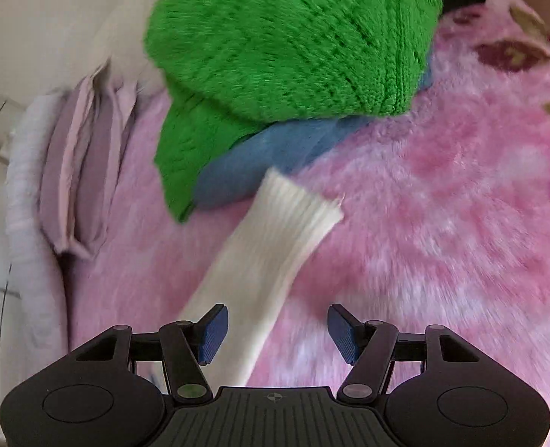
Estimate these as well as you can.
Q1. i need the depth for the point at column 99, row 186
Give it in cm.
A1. It's 46.9 cm away.

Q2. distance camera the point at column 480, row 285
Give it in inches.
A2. Maybe 4.7 in.

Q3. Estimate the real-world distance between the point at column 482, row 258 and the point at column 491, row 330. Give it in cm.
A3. Estimated: 4.0 cm.

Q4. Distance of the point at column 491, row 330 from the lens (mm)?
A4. That's 107 mm.

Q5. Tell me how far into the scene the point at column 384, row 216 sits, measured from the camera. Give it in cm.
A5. Roughly 16.7 cm from the viewpoint.

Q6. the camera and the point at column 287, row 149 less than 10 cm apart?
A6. no

